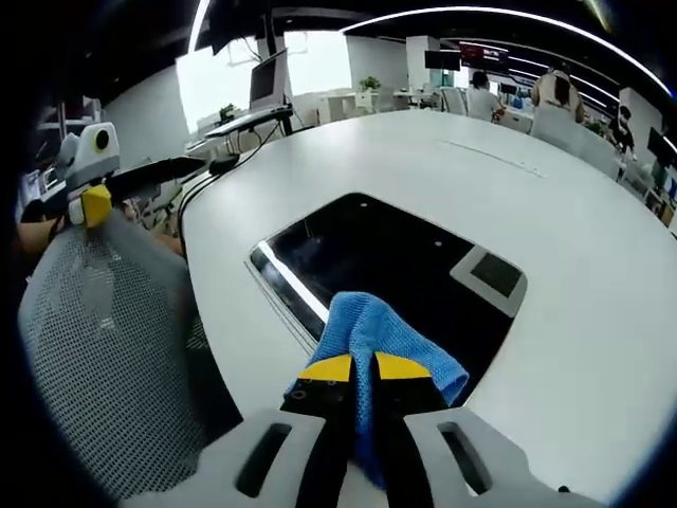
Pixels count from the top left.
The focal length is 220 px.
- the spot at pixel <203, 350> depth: 15.4 cm.
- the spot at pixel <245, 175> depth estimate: 42.9 cm.
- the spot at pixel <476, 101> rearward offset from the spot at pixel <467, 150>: 116.7 cm.
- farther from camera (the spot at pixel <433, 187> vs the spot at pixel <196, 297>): The spot at pixel <433, 187>.
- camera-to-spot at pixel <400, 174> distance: 32.7 cm.
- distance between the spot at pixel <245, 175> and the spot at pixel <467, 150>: 49.7 cm.
